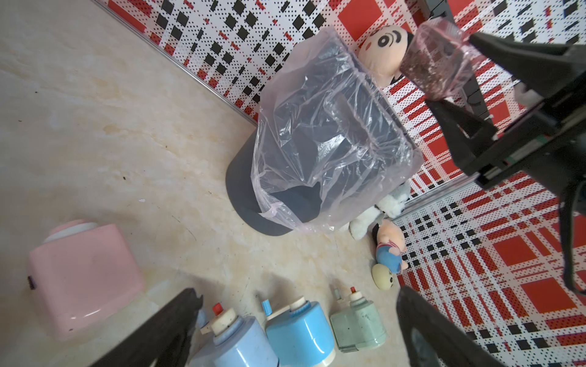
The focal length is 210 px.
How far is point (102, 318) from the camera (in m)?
0.155
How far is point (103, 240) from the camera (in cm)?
17.3
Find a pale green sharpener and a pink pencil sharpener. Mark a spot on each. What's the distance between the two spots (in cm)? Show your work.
Pale green sharpener: pixel (357, 323), depth ~ 37.6 cm
Pink pencil sharpener: pixel (86, 279), depth ~ 15.5 cm
Offset in the image plane ~ 32.0 cm
Depth offset = 37.6 - 15.5 = 22.1 cm
Total distance = sqrt(offset in the image plane**2 + depth offset**2) = sqrt(32.0**2 + 22.1**2) = 38.9 cm
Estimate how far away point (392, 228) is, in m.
0.708
